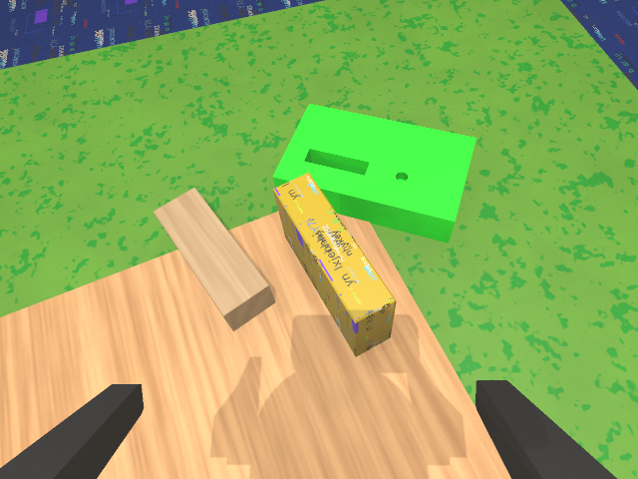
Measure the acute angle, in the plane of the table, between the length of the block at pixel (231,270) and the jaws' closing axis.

54 deg

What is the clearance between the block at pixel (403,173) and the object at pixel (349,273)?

0.4 in

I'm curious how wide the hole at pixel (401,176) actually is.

0.3 in

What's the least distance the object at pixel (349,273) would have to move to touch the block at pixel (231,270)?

1.0 in

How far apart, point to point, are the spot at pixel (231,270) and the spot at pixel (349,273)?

2.9 in

